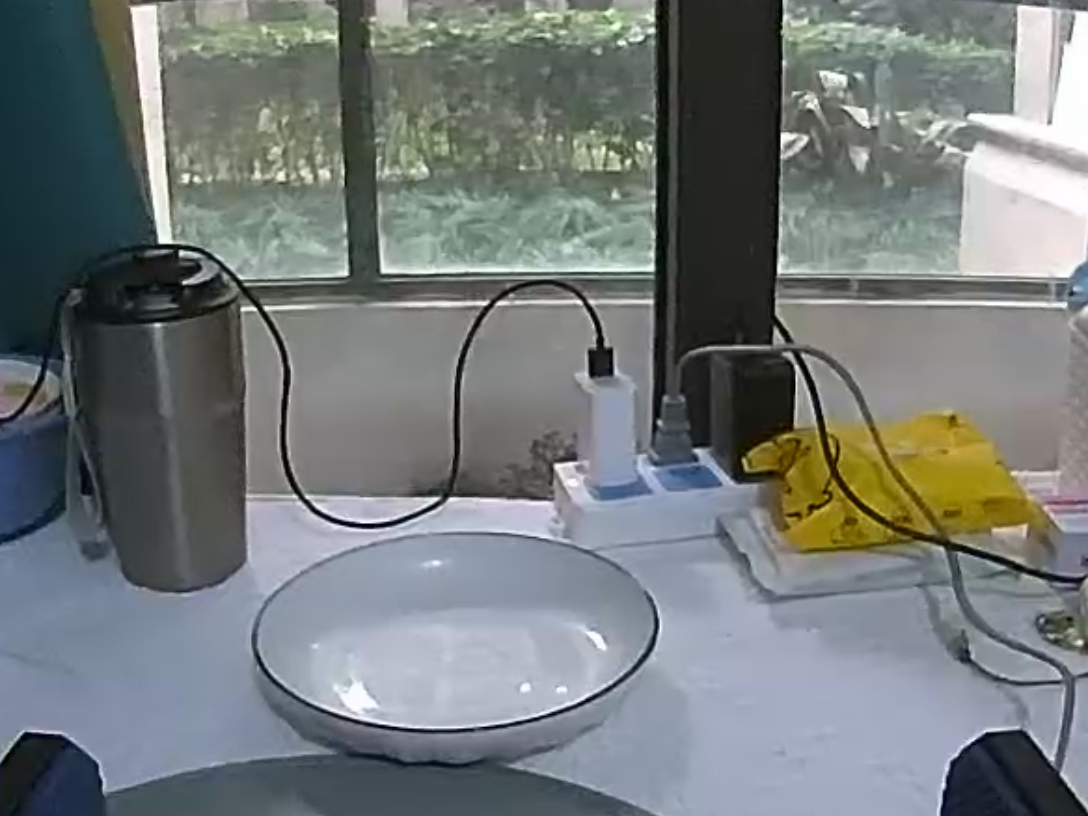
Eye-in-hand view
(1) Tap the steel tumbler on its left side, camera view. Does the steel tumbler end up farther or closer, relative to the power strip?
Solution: closer
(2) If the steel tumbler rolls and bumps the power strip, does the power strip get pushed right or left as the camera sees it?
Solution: right
